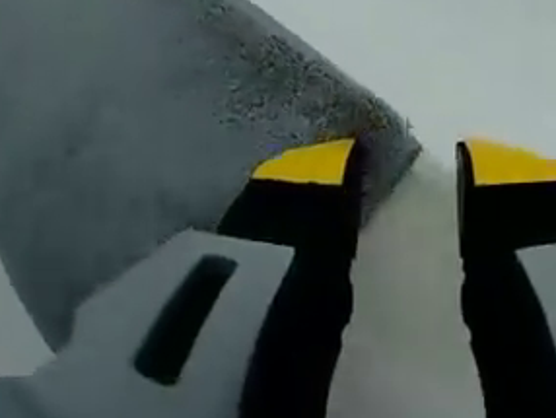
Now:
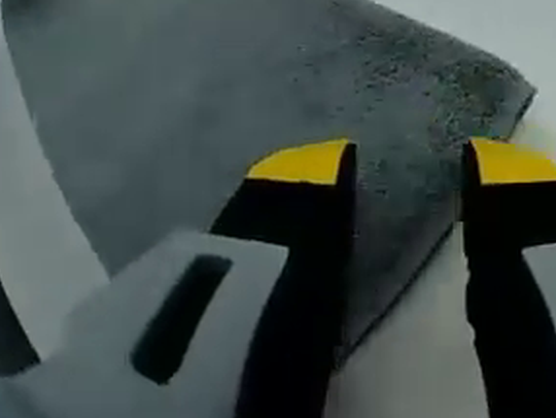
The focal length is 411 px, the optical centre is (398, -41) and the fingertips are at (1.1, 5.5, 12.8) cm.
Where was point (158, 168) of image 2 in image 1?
[68, 168]
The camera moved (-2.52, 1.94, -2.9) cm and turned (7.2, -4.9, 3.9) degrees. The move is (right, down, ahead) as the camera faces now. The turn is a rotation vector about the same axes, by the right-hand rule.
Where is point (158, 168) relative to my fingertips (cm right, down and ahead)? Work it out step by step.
Match in image 1: (68, 168)
Lens distortion: too large to triangulate
Depth by eye ≈ 14.0 cm
Right of the camera ≈ -10.5 cm
Down from the camera ≈ 9.2 cm
Offset = (right, down, depth) - fingertips = (-10.5, 9.2, 14.0) - (1.1, 5.5, 12.8) = (-11.6, 3.7, 1.2) cm
Between the fingers? no
